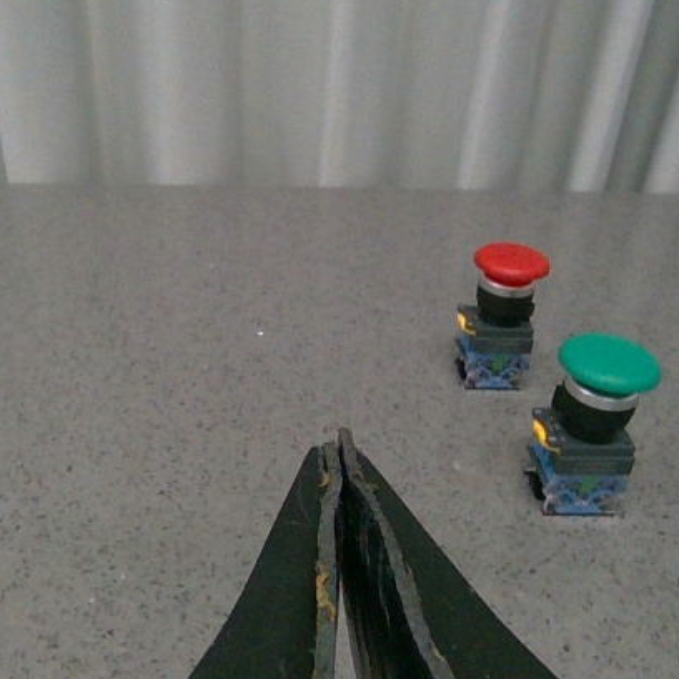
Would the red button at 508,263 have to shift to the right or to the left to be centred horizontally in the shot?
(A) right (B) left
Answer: B
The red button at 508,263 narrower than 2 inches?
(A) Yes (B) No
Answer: A
